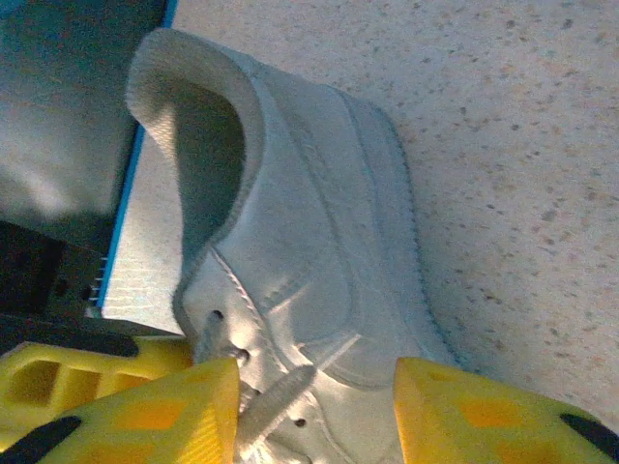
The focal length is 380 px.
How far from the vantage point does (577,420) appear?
0.061 m

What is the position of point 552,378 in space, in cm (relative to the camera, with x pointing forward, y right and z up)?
(13.7, 8.9, -5.2)

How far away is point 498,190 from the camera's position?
15.7 centimetres

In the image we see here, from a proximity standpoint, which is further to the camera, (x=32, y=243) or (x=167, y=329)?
(x=167, y=329)

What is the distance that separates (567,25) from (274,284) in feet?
0.484

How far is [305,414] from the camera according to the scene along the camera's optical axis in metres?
0.115

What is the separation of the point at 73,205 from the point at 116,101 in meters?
0.155

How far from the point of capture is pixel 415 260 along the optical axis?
0.575ft

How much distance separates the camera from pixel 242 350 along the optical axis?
112 millimetres

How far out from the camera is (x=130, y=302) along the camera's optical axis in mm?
467

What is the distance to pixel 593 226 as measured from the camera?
5.21 inches

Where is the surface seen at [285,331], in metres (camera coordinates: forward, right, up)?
(0.113, -0.007, -0.028)

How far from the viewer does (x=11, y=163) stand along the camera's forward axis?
458mm

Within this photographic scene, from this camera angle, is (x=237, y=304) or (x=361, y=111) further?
(x=361, y=111)

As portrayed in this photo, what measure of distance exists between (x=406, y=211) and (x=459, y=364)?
0.236 ft

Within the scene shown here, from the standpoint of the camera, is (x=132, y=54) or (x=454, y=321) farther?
(x=132, y=54)

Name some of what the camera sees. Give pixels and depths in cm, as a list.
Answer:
- shoe (319,243): 12.6 cm

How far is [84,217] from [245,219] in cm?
51.7
